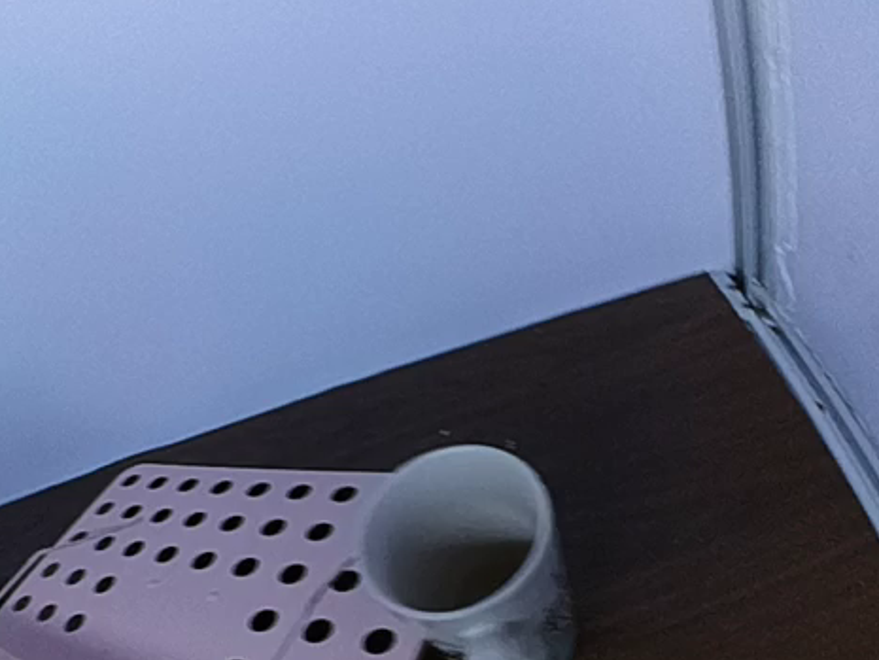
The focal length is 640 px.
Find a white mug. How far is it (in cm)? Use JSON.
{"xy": [458, 538], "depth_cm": 34.0}
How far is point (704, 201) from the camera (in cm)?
51.1
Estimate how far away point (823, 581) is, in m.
0.338
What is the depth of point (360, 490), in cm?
48.9
